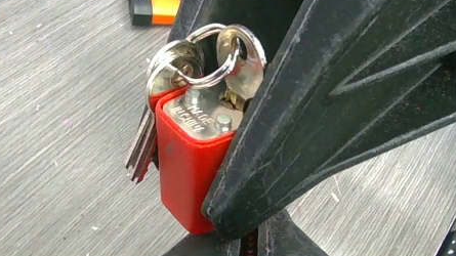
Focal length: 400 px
For the small red plastic-cased padlock @ 197,127, what's the left/right correction for the gripper?
=> Left 0.9 cm
